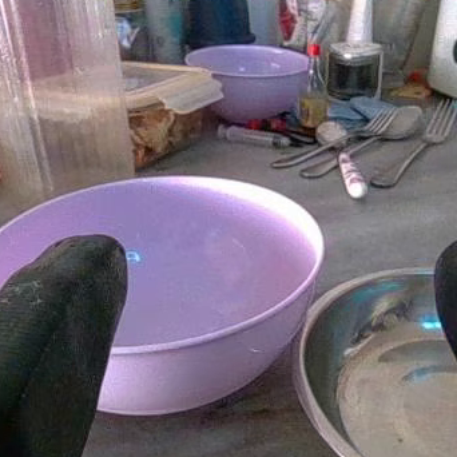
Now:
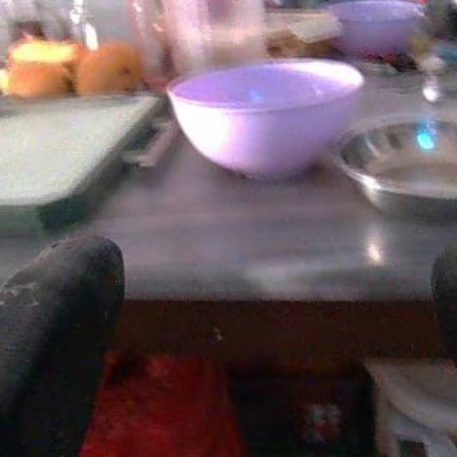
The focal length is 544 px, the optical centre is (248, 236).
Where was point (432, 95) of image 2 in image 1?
[357, 190]
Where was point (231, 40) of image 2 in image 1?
[77, 122]
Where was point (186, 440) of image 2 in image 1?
out of view
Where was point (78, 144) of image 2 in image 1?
out of view
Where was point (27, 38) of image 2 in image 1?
out of view
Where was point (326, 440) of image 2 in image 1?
out of view
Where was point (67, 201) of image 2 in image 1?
out of view
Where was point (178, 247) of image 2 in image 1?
out of view
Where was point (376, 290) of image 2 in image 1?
out of view
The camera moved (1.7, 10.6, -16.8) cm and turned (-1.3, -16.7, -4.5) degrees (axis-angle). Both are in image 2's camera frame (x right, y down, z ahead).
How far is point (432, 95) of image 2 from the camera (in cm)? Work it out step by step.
Match in image 1: (357, 190)
Lens distortion: small
Corrected for the turn = (357, 190) rotated by (1.3, 16.7, 4.5) degrees = (542, 188)
Parallax in x = 542 - 432 = 110 px
Pixels from centre = 542 - 248 = 294 px
Depth = (focal length * move right - pixels from centre * move ahead) / parallax = (544 * 1.7 - 294 * (-16.8)) / 110 = (924.8 - (-4939.2)) / 110 = 5864 / 110 = 53.3 cm
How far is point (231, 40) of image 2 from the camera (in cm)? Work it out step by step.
Match in image 1: (77, 122)
Lens distortion: small
Corrected for the turn = (77, 122) rotated by (1.3, 16.7, 4.5) degrees = (250, 108)
Parallax in y = 108 - 40 = 68 px
Pixels from centre = 108 - 236 = -128 px
Depth = (focal length * move down - pixels from centre * move ahead) / parallax = (544 * 10.6 - (-128) * (-16.8)) / 68 = (5766.4 - 2150.4) / 68 = 3616 / 68 = 53.2 cm
